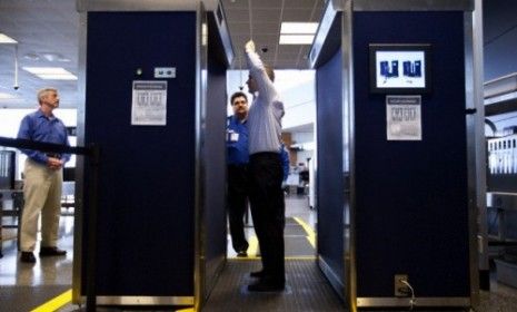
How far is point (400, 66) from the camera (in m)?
2.660
